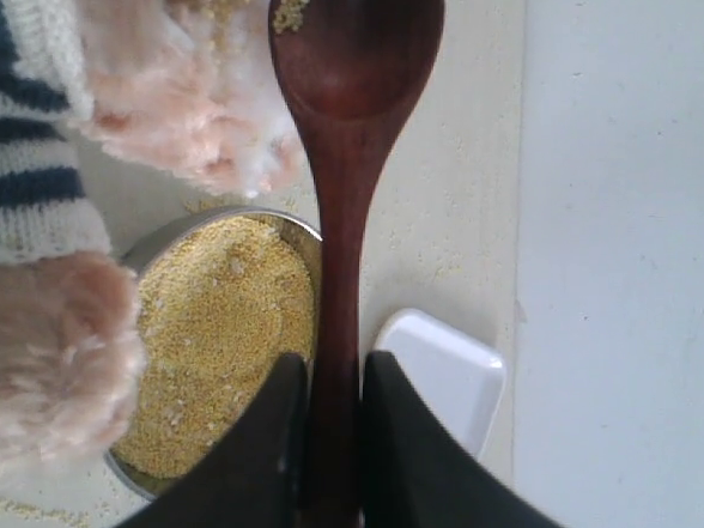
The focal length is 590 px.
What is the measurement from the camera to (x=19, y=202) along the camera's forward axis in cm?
12.9

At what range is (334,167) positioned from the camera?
10.7cm

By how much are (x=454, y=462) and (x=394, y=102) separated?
6.3 cm

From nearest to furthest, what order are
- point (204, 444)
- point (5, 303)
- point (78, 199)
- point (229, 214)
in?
point (5, 303)
point (78, 199)
point (229, 214)
point (204, 444)

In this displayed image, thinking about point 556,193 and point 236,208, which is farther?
point 556,193

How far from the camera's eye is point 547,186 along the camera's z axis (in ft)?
1.702

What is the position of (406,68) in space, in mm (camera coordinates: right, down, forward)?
(10, -36, 108)

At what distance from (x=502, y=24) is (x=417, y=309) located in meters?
0.238

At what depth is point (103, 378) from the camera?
12.6cm

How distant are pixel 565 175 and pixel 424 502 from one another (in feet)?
1.565

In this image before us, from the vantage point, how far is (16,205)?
12.9 centimetres

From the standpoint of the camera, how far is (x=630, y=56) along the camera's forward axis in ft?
1.453

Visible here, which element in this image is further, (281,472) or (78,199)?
(78,199)

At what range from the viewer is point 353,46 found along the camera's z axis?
0.106 m

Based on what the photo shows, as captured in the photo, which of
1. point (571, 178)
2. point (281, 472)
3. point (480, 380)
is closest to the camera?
point (281, 472)

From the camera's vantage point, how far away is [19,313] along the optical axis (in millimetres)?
122

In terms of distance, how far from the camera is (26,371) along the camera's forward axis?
0.388 feet

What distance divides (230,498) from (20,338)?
0.073m

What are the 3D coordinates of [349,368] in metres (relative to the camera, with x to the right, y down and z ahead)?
(-0.001, 0.018, 0.101)

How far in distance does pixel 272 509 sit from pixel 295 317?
0.247m

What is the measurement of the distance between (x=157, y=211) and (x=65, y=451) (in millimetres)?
181

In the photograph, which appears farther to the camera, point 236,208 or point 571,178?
point 571,178

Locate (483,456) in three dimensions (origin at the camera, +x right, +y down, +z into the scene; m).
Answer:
(0.125, 0.184, 0.581)
